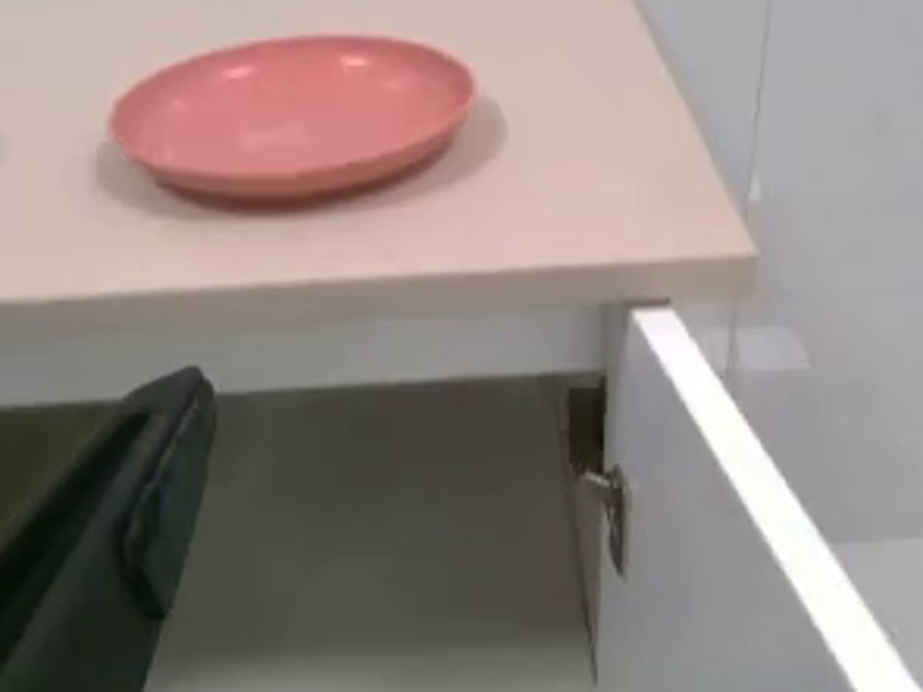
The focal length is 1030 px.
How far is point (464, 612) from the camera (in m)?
0.71
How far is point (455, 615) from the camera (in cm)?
70.6
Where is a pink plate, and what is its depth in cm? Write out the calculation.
Location: (292, 117)
Endpoints: (114, 135), (469, 102)
Apparent span = sqrt((469 - 114)^2 + (135 - 102)^2) = 357 px
Physical span ≈ 16.0 cm
Depth = focal length * physical span / apparent span = 1030 * 16.0 / 357 = 46.2 cm
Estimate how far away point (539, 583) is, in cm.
72.4
